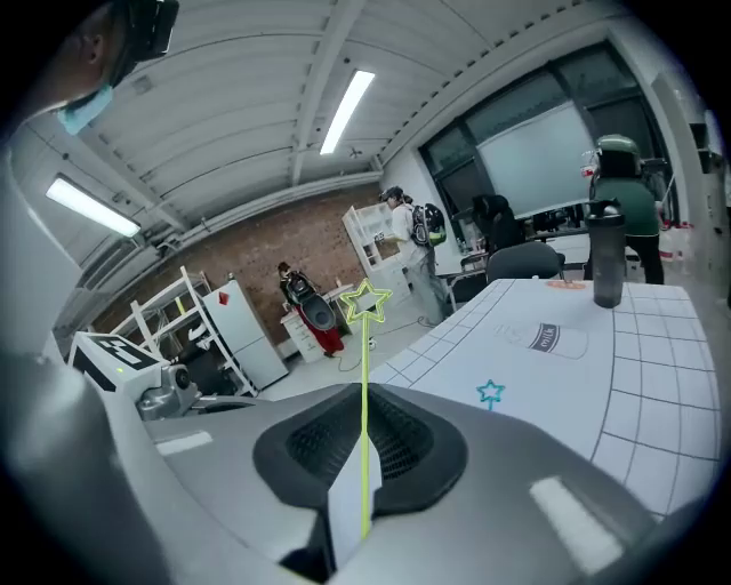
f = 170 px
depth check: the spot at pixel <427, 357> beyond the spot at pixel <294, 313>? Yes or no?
no
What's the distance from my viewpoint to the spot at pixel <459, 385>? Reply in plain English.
The spot at pixel <459, 385> sits about 0.26 meters away.
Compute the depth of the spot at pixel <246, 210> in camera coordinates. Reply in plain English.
2.15 meters from the camera.
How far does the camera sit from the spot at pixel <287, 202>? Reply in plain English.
Around 2.54 meters.
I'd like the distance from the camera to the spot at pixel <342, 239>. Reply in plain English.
That's 3.16 meters.
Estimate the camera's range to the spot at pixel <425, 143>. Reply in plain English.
Roughly 2.45 meters from the viewpoint.
